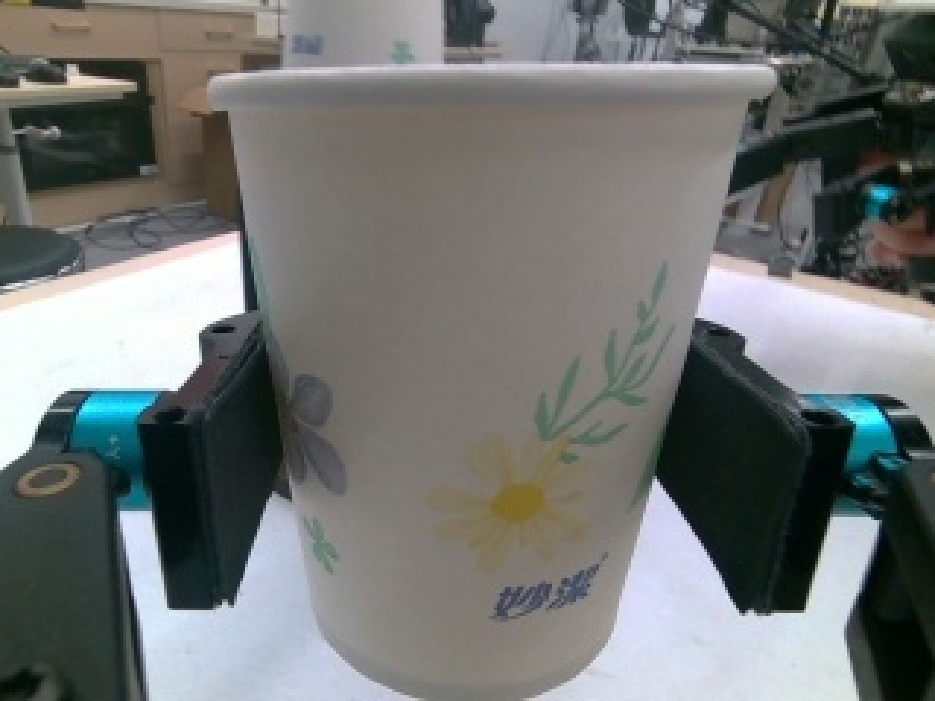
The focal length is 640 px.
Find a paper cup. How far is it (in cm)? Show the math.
Location: (343, 33)
Edge pixels: (287, 33), (442, 33)
Size in the image = 442 - 287 = 155 px
Real size ~ 5.1 cm
Distance from the camera = focal length * real size / size in the image = 640 * 5.1 / 155 = 21.1 cm
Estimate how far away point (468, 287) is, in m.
0.065
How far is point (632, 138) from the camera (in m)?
0.060
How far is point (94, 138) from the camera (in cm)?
248.3
